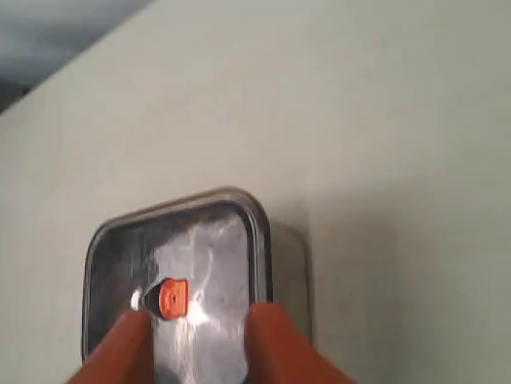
[INFO] the lid located at (180,293) width (real): 3.1 cm
